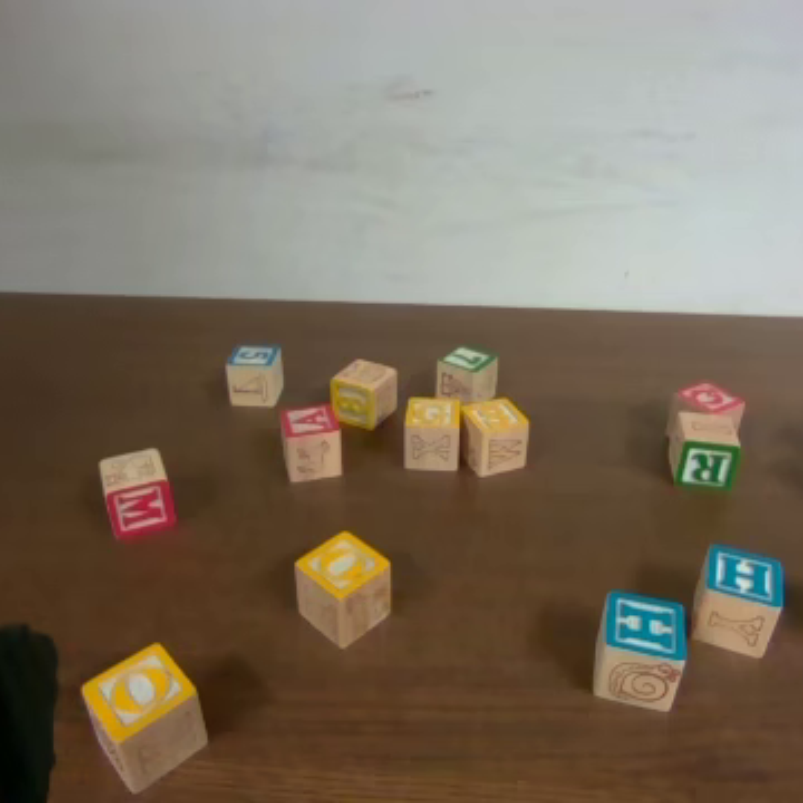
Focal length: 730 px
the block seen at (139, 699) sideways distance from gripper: 93 mm to the left
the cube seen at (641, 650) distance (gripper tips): 203 mm
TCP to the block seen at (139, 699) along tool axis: 107 mm
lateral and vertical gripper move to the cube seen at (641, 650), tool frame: 86 mm to the right / 129 mm down
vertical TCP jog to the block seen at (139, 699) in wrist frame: 129 mm down
